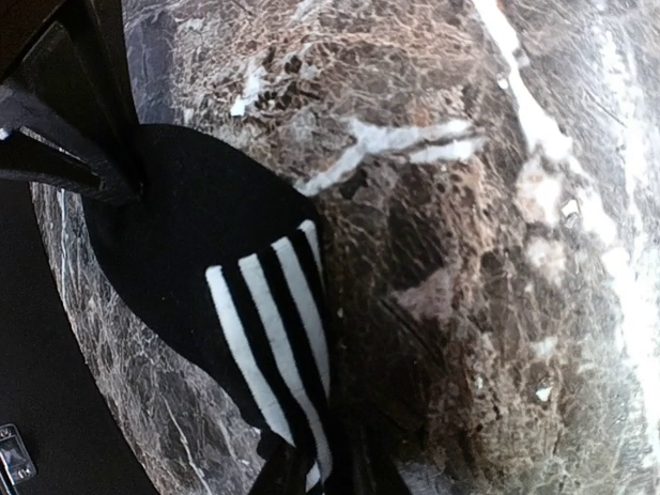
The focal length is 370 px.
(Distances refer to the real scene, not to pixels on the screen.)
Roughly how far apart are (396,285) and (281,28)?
0.082 m

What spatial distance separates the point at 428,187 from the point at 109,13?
8.7cm

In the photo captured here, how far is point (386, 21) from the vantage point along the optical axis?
0.081m

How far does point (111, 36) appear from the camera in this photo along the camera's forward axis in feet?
0.219

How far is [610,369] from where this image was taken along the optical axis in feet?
0.206

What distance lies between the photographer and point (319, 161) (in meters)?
0.094

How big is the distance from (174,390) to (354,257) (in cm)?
10.3

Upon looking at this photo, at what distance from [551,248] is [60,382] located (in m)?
0.238

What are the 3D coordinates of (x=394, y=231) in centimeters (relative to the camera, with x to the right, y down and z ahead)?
(1.5, -0.4, 8.6)

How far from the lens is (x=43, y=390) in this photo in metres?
0.152

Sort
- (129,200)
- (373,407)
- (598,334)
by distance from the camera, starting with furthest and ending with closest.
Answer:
(129,200), (373,407), (598,334)

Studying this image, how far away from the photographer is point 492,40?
0.070 meters

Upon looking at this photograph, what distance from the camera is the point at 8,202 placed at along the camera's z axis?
0.200m

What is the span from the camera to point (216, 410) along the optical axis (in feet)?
0.409

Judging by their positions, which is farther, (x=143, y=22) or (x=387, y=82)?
(x=143, y=22)

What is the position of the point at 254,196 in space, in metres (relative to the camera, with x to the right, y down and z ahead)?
(-0.021, -0.014, 0.100)

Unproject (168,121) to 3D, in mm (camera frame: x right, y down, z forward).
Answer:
(-61, -48, 124)

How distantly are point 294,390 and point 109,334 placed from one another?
0.133 metres

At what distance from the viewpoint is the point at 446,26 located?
0.074m

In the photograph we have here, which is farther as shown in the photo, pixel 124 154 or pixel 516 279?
pixel 124 154

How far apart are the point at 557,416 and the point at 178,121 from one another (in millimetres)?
149

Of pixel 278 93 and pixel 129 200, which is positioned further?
pixel 129 200

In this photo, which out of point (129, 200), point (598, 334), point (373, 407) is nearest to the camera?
point (598, 334)
